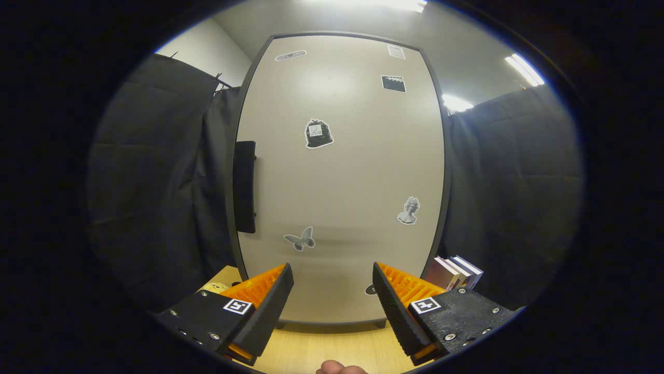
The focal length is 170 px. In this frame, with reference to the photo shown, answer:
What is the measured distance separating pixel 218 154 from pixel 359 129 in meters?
1.137

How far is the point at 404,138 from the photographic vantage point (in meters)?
0.240

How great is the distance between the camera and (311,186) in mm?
241

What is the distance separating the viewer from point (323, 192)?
0.244 m

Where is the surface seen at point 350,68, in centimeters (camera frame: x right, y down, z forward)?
(2.3, -24.4, 21.3)

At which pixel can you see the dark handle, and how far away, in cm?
[244,186], 20.2 cm

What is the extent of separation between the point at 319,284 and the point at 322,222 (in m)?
0.144

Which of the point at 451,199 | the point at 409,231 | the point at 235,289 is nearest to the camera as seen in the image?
the point at 235,289

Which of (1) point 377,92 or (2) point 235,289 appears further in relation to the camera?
(1) point 377,92

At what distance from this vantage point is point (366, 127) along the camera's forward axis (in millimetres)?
233

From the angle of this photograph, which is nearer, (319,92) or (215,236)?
(319,92)

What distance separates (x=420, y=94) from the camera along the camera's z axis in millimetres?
227

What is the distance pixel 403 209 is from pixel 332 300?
24.9 centimetres

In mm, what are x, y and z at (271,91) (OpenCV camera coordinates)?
(-105, -187, 210)

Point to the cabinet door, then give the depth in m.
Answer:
(342, 176), 0.242 m

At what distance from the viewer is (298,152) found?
0.759 ft

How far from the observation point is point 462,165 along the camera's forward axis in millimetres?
769

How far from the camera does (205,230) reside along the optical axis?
3.029 feet

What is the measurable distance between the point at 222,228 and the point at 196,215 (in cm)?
25.6
